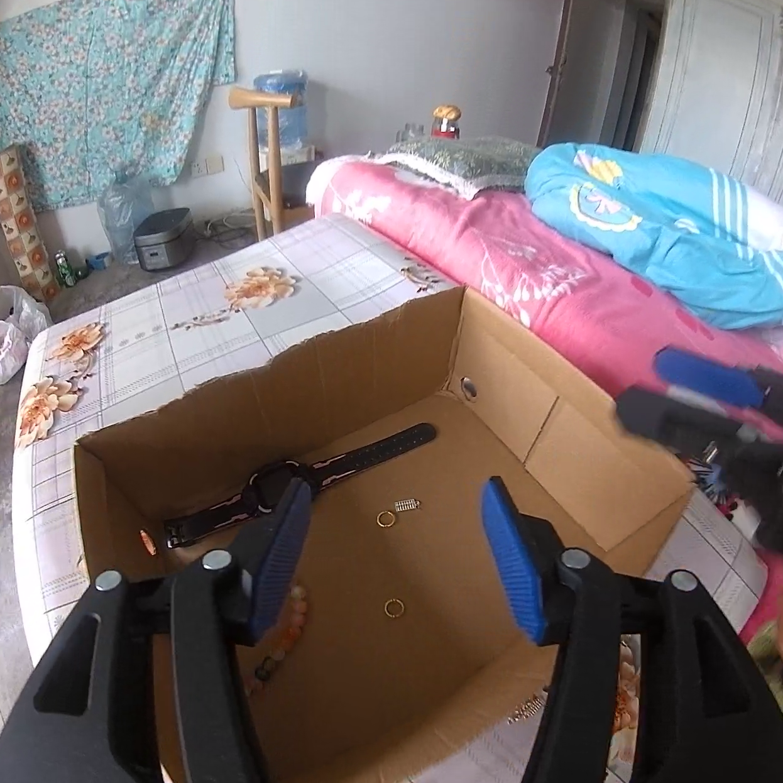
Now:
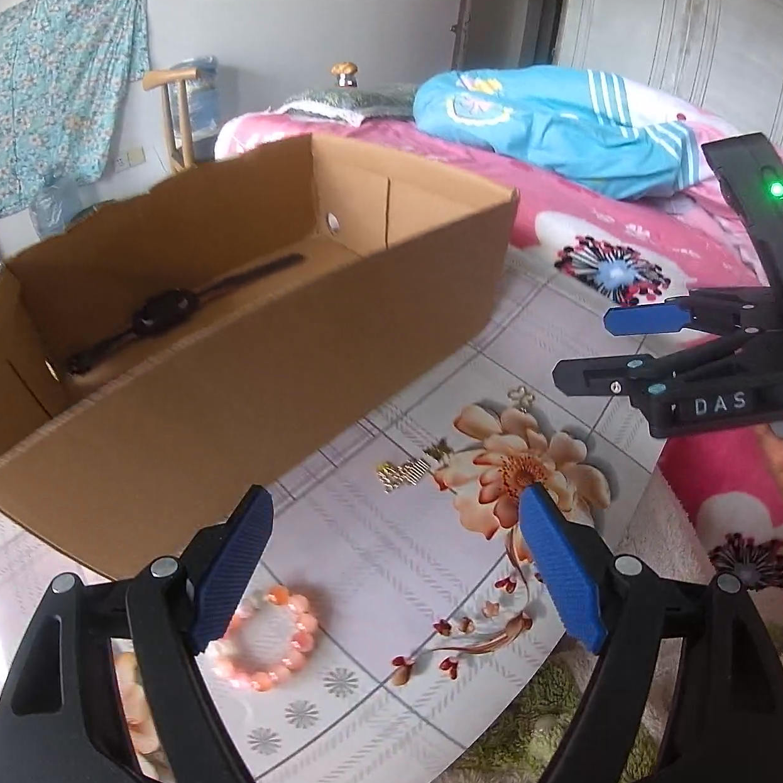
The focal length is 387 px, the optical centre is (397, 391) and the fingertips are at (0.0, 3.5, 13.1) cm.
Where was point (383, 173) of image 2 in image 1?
[549, 382]
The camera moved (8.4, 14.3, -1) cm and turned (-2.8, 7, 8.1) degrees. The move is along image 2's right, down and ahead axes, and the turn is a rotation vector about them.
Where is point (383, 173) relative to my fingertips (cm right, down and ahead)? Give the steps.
Same point in image 1: (549, 382)
Lens distortion: too large to triangulate
Depth by eye: about 27.1 cm
Right of the camera: about -1.2 cm
Down from the camera: about -17.3 cm
Offset = (right, down, depth) - fingertips = (-1.2, -17.3, 27.1) - (0.0, 3.5, 13.1) = (-1.2, -20.8, 14.0) cm
Between the fingers? no
